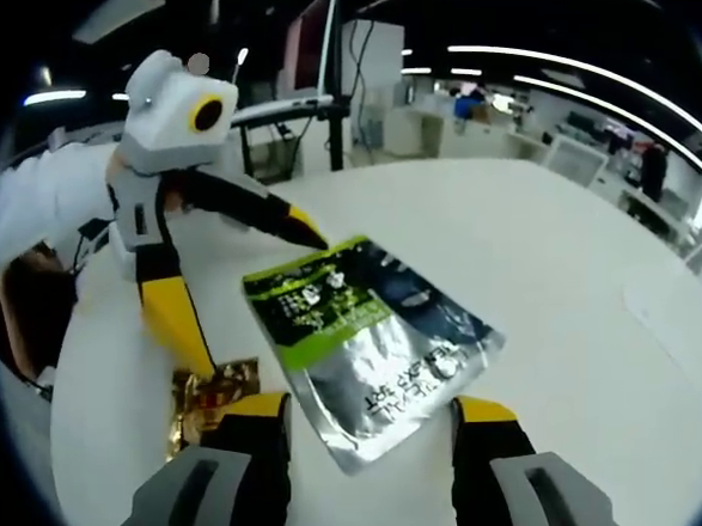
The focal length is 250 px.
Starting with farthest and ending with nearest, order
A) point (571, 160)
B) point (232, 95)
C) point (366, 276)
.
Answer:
1. point (571, 160)
2. point (366, 276)
3. point (232, 95)

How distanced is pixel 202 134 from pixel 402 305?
0.178 metres

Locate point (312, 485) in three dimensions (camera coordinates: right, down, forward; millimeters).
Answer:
(-20, 100, 80)

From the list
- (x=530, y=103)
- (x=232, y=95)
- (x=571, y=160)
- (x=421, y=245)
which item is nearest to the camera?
(x=232, y=95)

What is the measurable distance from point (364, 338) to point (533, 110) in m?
4.316

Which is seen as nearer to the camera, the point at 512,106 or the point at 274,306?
the point at 274,306

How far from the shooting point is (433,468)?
0.274 ft

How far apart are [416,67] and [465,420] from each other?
4.875 m

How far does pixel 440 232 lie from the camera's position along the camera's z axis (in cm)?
24.7

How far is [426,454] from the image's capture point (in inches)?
3.53

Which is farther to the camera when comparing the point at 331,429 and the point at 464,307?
the point at 464,307

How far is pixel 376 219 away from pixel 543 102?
165.16 inches

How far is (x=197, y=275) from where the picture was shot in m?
0.210

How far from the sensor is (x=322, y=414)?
0.360ft

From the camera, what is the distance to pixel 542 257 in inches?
8.24

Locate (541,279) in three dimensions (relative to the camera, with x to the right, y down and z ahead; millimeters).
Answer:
(173, 12, 183)

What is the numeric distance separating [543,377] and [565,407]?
0.026m

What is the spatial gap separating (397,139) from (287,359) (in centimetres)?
342.6

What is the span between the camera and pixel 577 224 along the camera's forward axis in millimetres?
282

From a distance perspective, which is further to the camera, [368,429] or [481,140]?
[481,140]

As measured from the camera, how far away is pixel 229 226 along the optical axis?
0.283 metres

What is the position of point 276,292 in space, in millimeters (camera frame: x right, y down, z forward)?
(-56, 21, 184)

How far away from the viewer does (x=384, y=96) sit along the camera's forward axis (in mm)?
3016
